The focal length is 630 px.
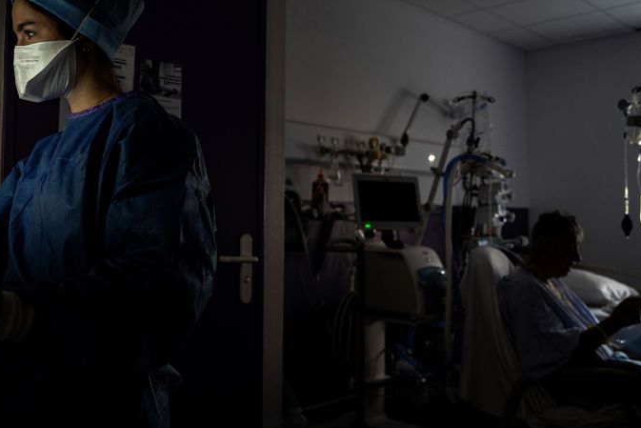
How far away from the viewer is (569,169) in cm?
511

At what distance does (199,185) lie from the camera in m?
1.02

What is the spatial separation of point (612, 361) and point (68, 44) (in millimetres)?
2039

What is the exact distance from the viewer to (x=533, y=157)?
5310 mm

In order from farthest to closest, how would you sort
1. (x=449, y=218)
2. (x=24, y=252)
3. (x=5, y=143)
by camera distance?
(x=449, y=218) > (x=5, y=143) > (x=24, y=252)

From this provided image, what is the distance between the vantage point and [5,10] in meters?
1.59

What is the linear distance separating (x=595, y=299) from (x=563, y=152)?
5.46ft

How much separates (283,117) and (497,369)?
1191mm

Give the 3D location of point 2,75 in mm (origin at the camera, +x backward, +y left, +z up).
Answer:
(-1589, 835, 362)

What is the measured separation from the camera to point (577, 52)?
5.05 meters

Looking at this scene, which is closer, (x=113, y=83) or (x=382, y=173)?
(x=113, y=83)

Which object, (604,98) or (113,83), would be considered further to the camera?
(604,98)

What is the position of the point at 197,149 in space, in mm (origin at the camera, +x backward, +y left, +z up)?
(-1038, 206, 108)

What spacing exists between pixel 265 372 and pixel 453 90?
2.89 metres

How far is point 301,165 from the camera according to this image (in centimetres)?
336

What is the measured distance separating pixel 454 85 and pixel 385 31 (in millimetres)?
811

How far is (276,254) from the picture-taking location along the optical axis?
230cm

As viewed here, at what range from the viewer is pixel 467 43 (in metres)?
4.66

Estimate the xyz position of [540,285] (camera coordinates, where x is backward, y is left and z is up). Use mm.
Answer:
(-2331, -785, -254)

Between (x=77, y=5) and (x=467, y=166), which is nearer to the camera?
(x=77, y=5)

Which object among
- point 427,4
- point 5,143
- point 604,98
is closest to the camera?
point 5,143

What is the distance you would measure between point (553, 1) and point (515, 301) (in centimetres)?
255

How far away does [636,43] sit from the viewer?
4767 millimetres
